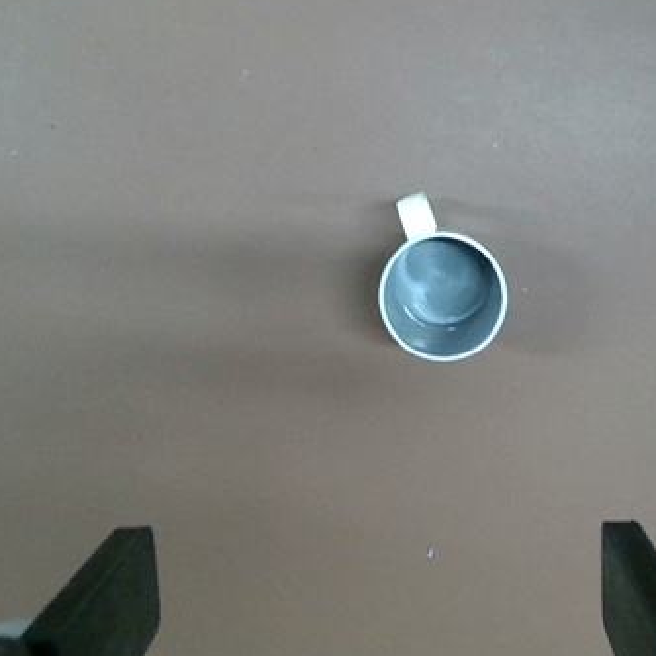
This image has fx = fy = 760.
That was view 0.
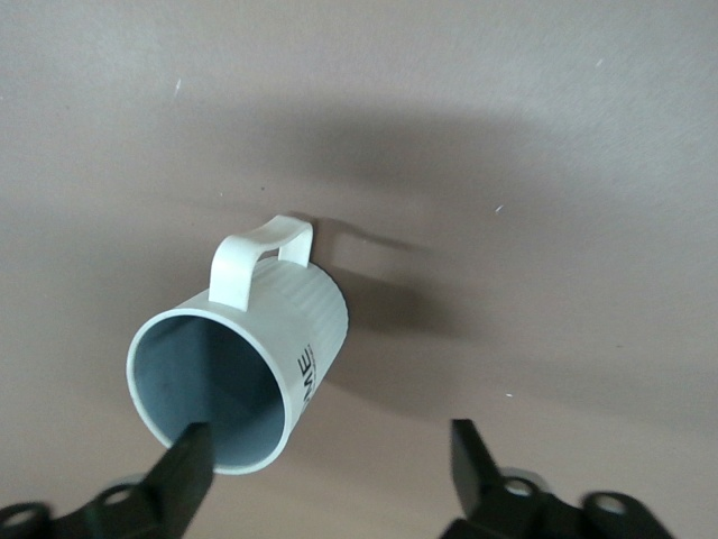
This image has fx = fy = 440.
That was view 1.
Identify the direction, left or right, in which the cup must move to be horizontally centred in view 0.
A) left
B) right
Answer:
A
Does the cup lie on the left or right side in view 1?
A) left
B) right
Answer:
A
